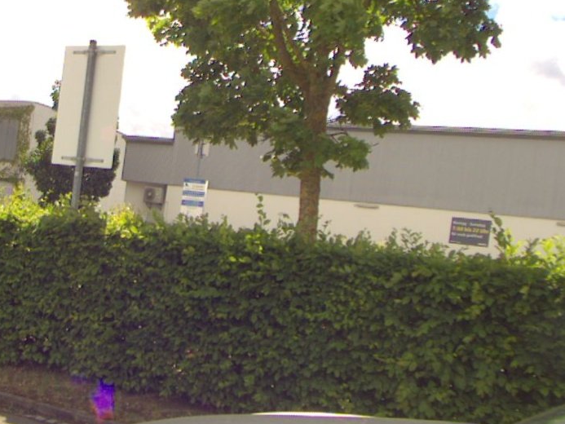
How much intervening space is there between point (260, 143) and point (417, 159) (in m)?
35.4

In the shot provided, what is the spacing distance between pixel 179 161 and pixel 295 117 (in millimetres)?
39467

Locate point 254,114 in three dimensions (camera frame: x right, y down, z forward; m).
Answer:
(-0.26, -0.81, 7.19)

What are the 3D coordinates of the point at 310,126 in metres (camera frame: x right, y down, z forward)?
(0.20, -0.68, 7.03)

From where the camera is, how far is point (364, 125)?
7529mm

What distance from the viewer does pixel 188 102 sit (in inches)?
306

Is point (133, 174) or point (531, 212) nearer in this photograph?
point (531, 212)

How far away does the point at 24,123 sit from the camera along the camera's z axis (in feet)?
162

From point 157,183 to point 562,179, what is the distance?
2011cm

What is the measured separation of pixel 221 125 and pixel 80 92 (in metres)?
1.98

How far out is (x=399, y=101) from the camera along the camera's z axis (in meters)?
7.11

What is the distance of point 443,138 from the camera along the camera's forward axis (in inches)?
1641

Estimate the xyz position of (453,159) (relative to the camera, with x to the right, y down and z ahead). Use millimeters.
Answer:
(7798, -2347, 41462)

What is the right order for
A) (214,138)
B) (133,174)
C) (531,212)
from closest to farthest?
(214,138), (531,212), (133,174)

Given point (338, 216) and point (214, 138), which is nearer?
point (214, 138)

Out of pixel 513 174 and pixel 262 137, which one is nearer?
pixel 262 137

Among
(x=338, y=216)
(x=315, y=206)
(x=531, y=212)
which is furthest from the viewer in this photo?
(x=338, y=216)

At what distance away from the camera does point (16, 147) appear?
162ft

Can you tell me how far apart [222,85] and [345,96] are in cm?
120

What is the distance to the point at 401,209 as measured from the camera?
41930 mm

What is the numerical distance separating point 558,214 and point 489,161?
371cm

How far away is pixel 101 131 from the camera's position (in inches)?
318

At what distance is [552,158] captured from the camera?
40194 mm
